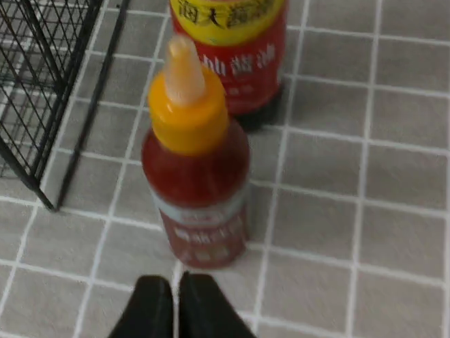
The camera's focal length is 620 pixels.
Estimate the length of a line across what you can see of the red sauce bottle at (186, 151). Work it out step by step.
True size ≈ 4.9 cm
Edge pixels: (142, 151), (249, 153)
Size in the image = √((249 − 142)² + (153 − 151)²) = 107 px
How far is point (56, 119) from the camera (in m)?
0.400
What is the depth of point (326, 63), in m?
0.422
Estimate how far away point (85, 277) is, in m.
0.370
